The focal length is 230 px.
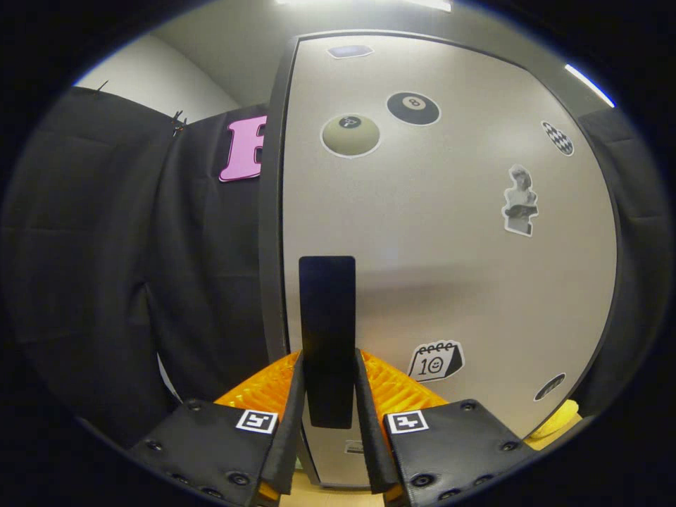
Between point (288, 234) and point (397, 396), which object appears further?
point (288, 234)

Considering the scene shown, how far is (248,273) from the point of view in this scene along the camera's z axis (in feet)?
2.301

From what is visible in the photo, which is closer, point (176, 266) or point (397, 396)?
point (397, 396)

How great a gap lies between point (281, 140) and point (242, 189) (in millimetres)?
563

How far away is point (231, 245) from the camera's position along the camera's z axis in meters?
0.694

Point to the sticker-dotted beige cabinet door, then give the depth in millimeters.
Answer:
[443,247], 137 millimeters

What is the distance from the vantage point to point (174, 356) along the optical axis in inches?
26.68

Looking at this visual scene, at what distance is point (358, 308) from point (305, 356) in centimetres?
4.9

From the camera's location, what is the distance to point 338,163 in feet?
0.480

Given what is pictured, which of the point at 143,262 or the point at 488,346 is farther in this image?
the point at 143,262

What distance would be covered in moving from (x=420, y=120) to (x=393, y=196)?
0.267 feet

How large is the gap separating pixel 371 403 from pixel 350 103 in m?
0.223

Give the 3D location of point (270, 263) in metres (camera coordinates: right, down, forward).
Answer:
(-0.046, 0.007, 0.148)

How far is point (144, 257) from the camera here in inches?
27.02

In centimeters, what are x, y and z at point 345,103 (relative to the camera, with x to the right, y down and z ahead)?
(0.7, -14.1, 14.6)

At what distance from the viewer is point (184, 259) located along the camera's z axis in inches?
27.12

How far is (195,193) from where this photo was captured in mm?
693

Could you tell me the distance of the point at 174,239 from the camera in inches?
26.99
